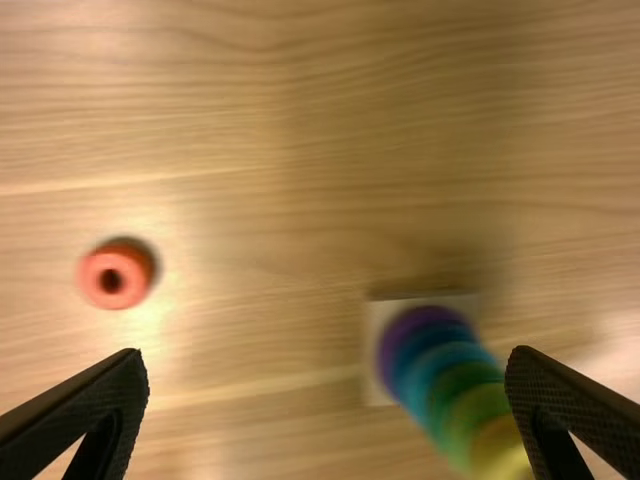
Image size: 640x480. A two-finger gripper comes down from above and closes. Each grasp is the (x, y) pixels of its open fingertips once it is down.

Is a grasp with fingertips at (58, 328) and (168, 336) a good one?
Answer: No

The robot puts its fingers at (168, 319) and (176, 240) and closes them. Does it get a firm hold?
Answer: No

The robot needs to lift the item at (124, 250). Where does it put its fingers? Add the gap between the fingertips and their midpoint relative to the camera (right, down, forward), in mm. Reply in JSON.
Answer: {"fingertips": [[82, 239], [155, 306]], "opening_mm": 63, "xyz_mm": [-134, 24, 256]}

